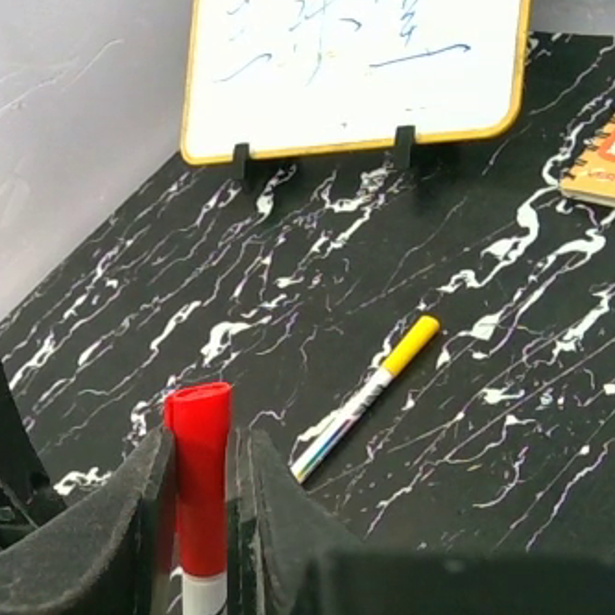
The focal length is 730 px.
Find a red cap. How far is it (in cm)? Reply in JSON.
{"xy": [194, 409], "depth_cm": 14.1}
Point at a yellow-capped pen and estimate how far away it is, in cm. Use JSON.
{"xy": [423, 329], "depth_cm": 42.2}
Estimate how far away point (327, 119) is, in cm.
55.2
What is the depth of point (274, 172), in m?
0.620
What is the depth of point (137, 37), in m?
0.694
